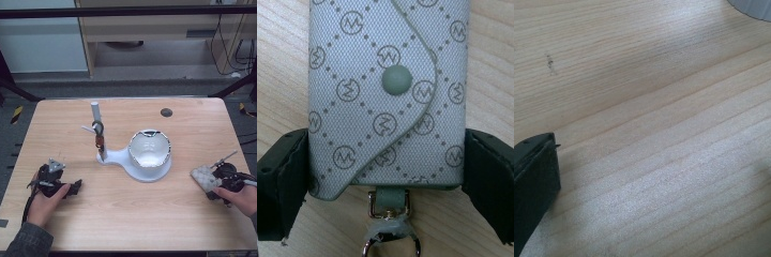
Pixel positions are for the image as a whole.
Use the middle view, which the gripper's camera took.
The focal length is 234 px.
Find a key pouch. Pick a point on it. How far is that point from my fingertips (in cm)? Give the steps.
Where the fingertips would meet: pixel (383, 141), depth ≈ 11.2 cm
Key pouch: pixel (387, 91), depth ≈ 7.2 cm
Forward = object depth - fingertip depth = 7.2 - 11.2 = -4.0 cm
Right of the fingertips ≈ -0.2 cm
Down from the fingertips ≈ -1.8 cm
Distance = √(forward² + right² + down²) = √((-4.0)² + (-0.2)² + (-1.8)²) = 4.4 cm
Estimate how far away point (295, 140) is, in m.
0.08
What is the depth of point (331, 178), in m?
0.08
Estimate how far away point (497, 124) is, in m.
0.11
